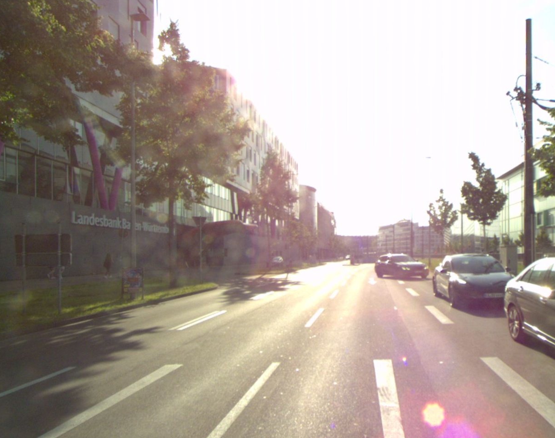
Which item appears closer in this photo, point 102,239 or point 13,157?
point 13,157

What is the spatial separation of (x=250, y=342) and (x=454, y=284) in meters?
5.48

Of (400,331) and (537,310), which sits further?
(400,331)

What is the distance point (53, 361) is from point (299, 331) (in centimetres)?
436

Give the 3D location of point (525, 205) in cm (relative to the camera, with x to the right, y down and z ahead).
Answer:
(959, -57, 1447)

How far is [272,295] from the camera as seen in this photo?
56.5ft

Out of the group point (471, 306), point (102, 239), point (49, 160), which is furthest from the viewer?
point (102, 239)

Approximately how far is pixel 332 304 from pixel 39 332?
25.1 ft

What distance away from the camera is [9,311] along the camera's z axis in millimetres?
14628

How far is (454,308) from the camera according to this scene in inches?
395

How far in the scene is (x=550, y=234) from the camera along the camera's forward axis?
68587 mm

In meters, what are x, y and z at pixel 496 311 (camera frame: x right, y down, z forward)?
(5.74, 2.40, 9.78)

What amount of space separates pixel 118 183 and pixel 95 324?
2671 centimetres

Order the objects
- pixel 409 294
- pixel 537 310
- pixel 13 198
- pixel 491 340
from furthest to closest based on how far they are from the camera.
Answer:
pixel 13 198, pixel 409 294, pixel 491 340, pixel 537 310

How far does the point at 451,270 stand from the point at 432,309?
1.27 meters

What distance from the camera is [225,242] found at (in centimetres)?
6021

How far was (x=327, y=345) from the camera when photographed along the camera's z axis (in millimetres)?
7519

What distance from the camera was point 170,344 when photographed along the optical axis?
8.61 meters

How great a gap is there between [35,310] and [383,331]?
11345mm

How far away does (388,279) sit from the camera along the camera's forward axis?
23311 millimetres

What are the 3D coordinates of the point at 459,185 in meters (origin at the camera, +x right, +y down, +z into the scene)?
(9.60, -1.82, 20.51)

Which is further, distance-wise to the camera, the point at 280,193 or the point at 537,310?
the point at 280,193

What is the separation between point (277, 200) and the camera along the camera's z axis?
39.6 m
